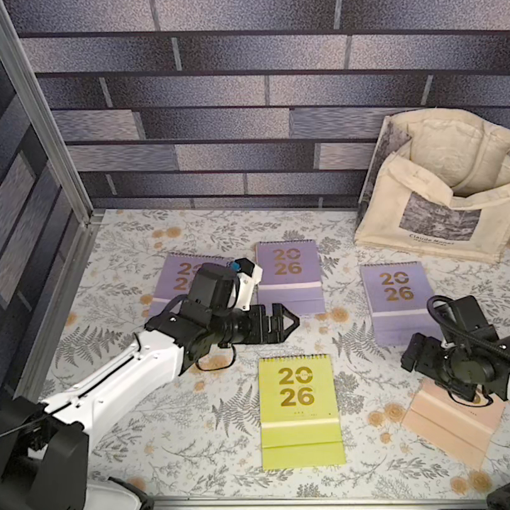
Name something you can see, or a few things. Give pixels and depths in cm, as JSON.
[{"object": "cream canvas tote bag", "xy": [449, 181], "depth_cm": 115.1}]
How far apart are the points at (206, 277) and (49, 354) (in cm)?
53.1
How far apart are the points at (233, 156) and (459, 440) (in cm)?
80.4
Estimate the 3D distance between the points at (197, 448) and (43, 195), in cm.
68.1
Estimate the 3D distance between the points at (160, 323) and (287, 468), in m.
0.392
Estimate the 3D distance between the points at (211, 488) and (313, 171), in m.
0.766
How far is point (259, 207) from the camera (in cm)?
128.0
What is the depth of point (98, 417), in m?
0.467
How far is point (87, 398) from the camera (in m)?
0.481
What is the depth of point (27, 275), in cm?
99.8
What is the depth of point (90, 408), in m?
0.468
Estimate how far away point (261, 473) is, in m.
0.820
